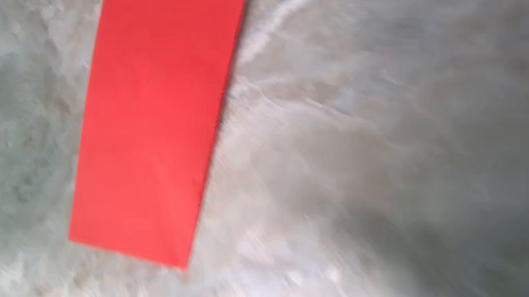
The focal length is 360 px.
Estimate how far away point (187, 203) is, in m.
0.159
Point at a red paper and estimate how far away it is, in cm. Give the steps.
Location: (169, 26)
Opposite edges: (86, 104), (216, 130)
Apparent size = √((216 − 86)² + (130 − 104)²) = 133 px
Real size ≈ 5.9 cm
Depth = focal length × real size ÷ apparent size = 360 × 5.9 ÷ 133 = 16.0 cm
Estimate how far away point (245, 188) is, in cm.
15.0
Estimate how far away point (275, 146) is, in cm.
14.3
